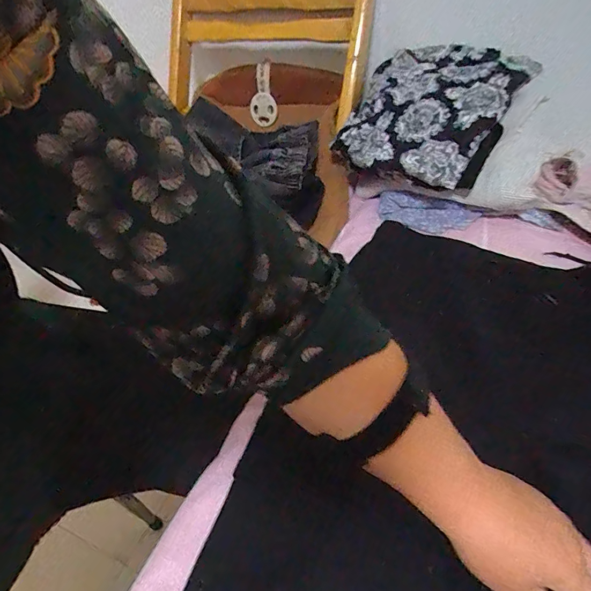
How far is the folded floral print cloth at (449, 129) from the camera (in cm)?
62.1
